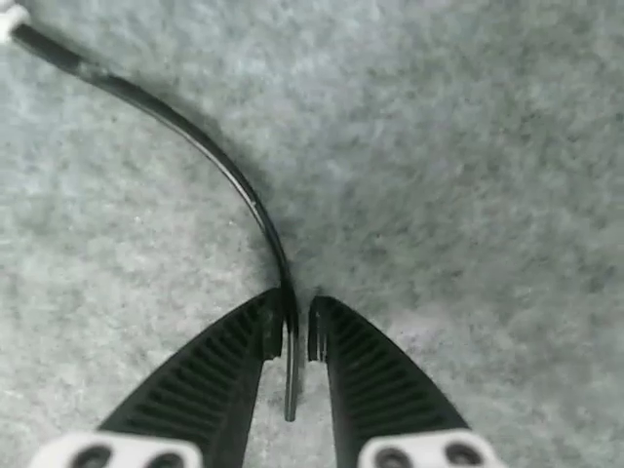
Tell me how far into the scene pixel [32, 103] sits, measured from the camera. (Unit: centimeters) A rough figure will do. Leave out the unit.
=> 11
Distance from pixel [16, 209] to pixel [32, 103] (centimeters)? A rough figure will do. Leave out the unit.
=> 3
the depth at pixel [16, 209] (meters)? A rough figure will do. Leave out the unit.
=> 0.12
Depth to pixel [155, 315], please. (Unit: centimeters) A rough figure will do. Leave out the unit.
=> 12
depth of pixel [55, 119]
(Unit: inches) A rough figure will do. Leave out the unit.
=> 4
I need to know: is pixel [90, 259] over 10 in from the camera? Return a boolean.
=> False
